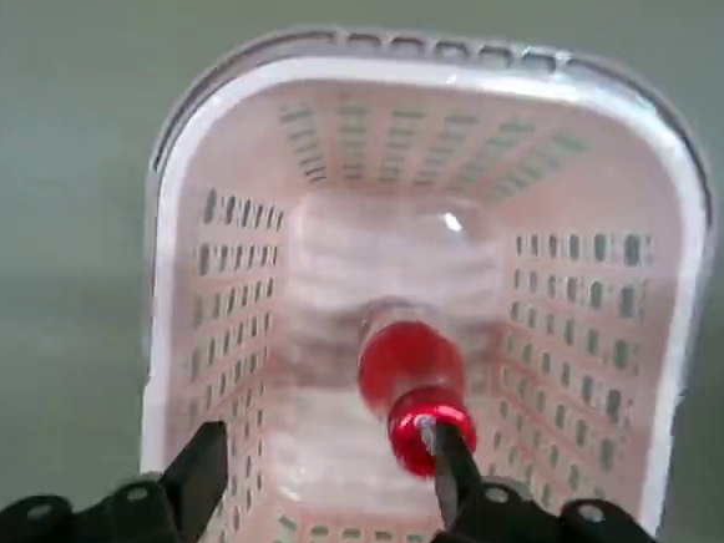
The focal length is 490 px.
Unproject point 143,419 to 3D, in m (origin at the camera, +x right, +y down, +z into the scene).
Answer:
(-0.080, 0.054, 0.174)

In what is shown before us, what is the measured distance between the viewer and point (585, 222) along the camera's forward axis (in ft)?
0.746

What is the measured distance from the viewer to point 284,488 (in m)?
0.331

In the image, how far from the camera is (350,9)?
325 mm

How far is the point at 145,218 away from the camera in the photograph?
0.333 m

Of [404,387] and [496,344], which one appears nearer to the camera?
[404,387]

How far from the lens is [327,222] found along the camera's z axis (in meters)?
0.330

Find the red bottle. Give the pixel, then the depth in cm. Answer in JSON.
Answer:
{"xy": [409, 374], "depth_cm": 18.1}

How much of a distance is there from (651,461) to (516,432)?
0.123 metres

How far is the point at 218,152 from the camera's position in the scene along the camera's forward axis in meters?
0.178

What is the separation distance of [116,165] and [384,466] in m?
0.281

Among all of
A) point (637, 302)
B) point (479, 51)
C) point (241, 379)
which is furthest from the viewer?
point (241, 379)

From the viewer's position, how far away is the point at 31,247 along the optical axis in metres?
0.335

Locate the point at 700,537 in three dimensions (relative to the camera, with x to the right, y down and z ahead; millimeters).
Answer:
(253, 199, 355)

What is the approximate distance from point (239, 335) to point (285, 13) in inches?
8.58

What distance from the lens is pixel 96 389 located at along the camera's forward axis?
34.2cm

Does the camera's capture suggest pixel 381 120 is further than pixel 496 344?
No

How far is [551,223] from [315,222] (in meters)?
0.150
